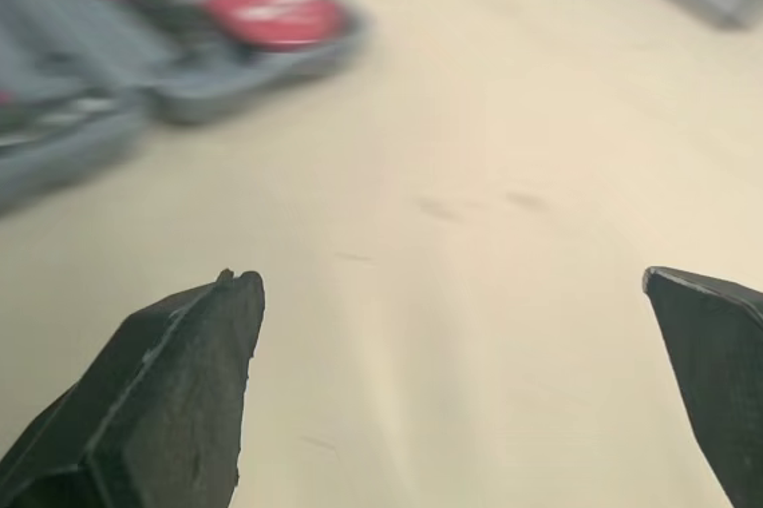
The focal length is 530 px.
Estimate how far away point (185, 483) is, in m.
0.06
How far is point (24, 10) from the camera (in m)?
0.23
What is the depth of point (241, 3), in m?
0.27
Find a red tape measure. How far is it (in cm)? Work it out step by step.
Pixel: (273, 14)
Opposite edges: (216, 20), (339, 7)
Span in the image = sqrt((339 - 216)^2 + (20 - 7)^2) = 124 px
Actual span ≈ 6.4 cm
Depth = focal length * actual span / span in the image = 530 * 6.4 / 124 = 27.4 cm
